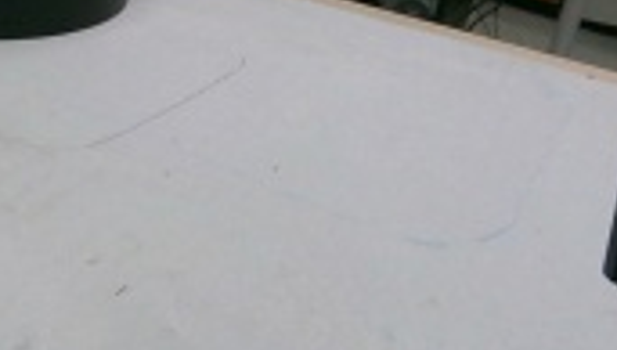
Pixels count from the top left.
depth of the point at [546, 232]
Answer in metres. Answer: 0.276 m
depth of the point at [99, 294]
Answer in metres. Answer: 0.207 m
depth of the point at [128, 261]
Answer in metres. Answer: 0.221 m
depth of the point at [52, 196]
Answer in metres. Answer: 0.241 m
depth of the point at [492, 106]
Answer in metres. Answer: 0.361 m
